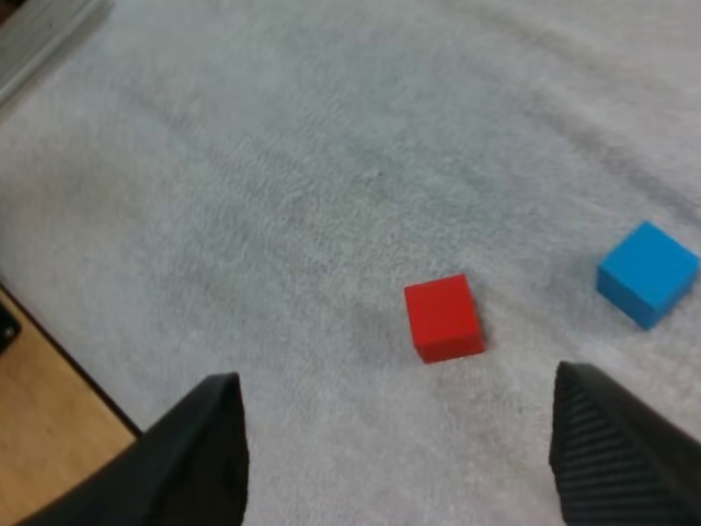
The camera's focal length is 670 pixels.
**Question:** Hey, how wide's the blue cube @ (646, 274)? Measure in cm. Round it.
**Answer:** 4

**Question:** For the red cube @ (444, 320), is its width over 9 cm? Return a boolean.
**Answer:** false

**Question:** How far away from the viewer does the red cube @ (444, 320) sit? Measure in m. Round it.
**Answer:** 0.39

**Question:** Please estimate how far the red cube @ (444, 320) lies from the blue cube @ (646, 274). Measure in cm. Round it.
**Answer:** 11

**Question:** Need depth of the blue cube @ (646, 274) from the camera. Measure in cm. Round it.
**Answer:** 36

